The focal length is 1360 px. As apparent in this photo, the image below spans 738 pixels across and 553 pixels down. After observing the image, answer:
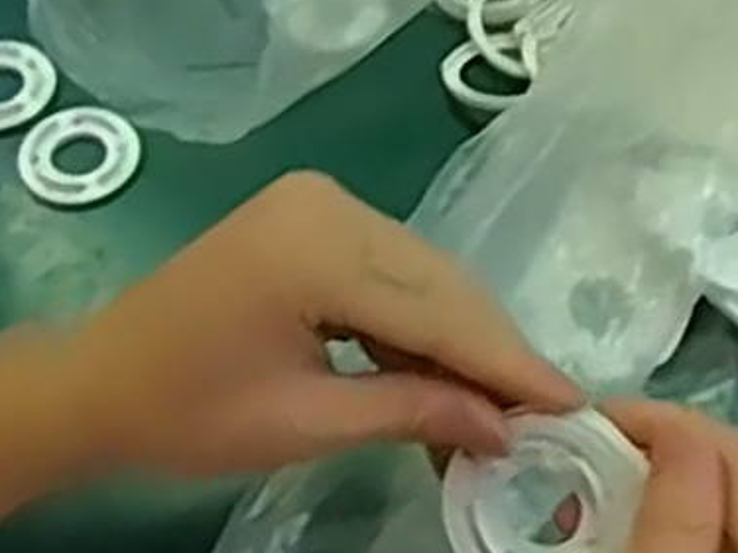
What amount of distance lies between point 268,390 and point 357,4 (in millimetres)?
243

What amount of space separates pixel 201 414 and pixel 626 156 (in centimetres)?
20.5

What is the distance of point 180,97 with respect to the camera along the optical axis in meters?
0.537

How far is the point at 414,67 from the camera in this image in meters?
0.555

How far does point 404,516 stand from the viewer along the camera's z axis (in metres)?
0.432

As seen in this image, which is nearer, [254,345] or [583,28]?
[254,345]

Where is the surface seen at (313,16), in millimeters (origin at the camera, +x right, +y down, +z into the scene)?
(-22, -105, 545)

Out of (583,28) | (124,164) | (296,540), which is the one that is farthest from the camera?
(124,164)

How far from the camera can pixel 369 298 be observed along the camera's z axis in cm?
33.2

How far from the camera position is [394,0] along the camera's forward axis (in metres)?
0.539

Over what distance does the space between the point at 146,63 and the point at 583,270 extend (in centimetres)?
20.3

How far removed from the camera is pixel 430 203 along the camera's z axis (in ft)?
1.469

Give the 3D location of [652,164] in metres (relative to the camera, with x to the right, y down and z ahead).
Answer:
(0.101, -0.040, 0.479)

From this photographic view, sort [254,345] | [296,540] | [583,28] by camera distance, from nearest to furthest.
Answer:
[254,345] < [296,540] < [583,28]

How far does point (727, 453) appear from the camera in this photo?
1.069 feet

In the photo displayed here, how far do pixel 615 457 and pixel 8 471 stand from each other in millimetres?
159

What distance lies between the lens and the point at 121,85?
1.767 ft

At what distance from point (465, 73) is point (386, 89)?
3.4 cm

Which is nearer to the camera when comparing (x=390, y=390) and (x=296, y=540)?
(x=390, y=390)

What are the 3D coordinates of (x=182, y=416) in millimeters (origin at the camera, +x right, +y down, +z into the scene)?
(-47, 35, 346)

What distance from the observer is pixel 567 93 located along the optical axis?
45.2 centimetres

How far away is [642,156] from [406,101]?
11.9 centimetres
